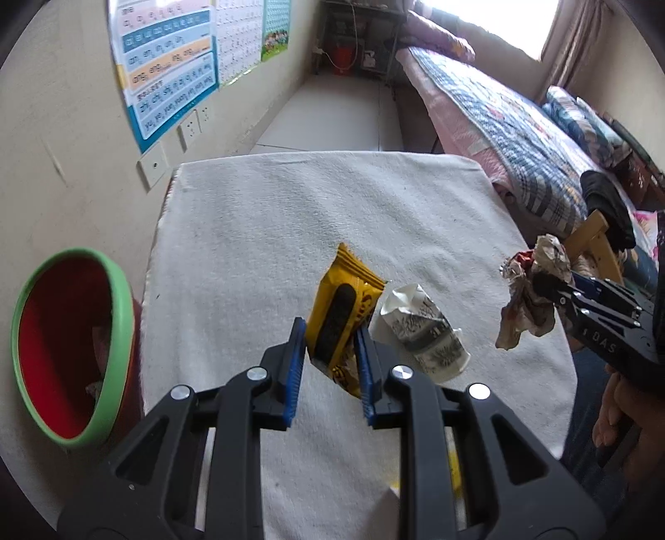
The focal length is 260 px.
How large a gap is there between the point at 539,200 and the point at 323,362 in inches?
21.22

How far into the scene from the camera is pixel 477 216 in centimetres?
34.8

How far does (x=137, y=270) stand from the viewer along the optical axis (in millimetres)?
500

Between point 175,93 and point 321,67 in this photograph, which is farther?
point 321,67

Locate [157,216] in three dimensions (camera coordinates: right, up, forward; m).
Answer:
(-0.451, 0.117, 0.549)

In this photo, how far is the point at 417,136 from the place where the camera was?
1.01 m

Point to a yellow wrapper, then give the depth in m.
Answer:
[341, 308], 0.102 m

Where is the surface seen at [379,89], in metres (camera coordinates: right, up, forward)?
(0.404, 1.428, 1.748)

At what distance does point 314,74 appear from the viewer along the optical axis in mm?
1767

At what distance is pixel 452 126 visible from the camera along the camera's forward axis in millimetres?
592

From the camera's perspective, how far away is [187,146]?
596 mm

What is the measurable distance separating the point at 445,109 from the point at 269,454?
2.967 feet

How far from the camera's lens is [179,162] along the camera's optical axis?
586 millimetres

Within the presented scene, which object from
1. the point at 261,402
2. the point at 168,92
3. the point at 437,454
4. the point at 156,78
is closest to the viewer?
the point at 437,454

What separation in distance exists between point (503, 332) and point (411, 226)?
7.09 inches

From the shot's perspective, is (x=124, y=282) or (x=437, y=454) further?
(x=124, y=282)

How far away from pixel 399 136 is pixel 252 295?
1.38 metres

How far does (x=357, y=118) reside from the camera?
1376mm

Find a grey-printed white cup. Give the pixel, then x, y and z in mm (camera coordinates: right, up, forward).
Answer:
[419, 332], at (75, -60, 200)

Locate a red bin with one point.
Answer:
(62, 344)
